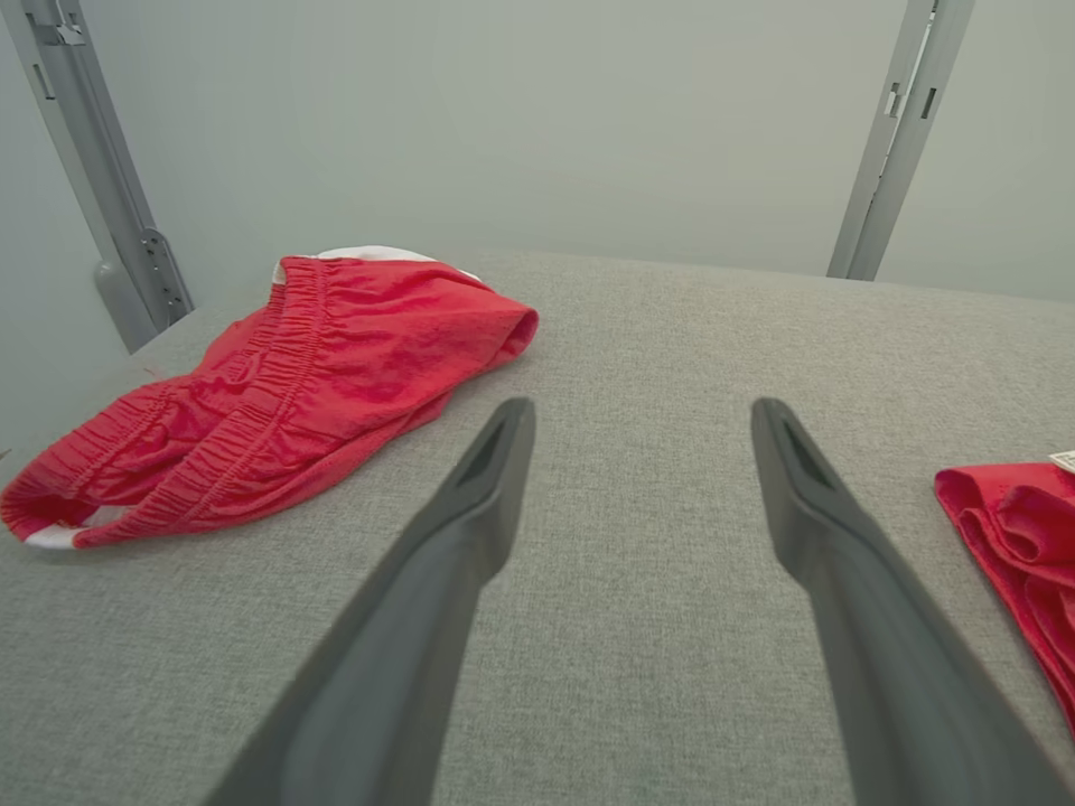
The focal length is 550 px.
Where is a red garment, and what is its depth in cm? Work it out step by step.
Position in the image: (336, 367)
Edges: (85, 546), (452, 268)
Size in pixels = sqrt((452 - 85)**2 + (546 - 268)**2) = 460 px
Physical size ~ 19.9 cm
Distance = focal length * physical size / size in pixels = 550 * 19.9 / 460 = 23.8 cm
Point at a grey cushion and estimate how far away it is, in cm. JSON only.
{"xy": [97, 662], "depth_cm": 17.4}
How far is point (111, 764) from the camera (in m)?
0.15
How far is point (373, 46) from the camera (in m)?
0.63
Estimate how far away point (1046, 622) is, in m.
0.20
